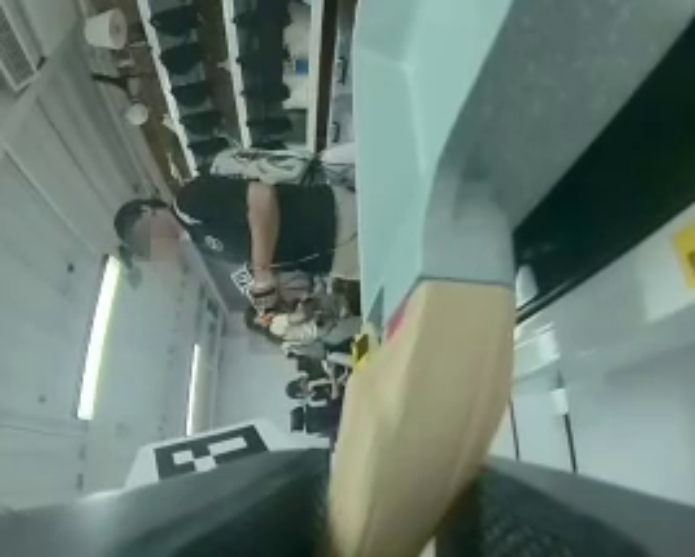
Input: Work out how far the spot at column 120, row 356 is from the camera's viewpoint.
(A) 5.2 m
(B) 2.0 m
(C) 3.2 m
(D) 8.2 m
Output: C
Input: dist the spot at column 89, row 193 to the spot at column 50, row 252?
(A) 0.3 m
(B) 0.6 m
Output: B
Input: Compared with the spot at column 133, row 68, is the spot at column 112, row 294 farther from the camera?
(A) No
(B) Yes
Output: B
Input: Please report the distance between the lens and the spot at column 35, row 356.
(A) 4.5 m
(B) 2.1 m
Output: B
